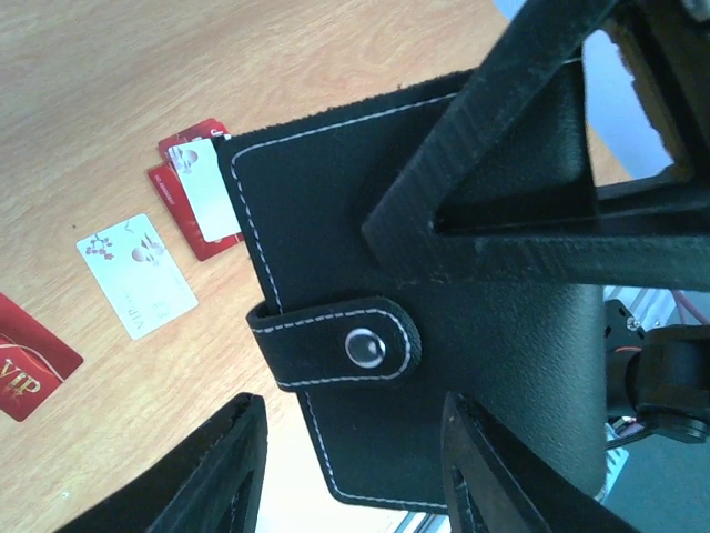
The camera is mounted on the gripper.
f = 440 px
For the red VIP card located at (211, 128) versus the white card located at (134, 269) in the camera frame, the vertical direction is up.
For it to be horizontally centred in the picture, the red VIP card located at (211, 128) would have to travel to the right.
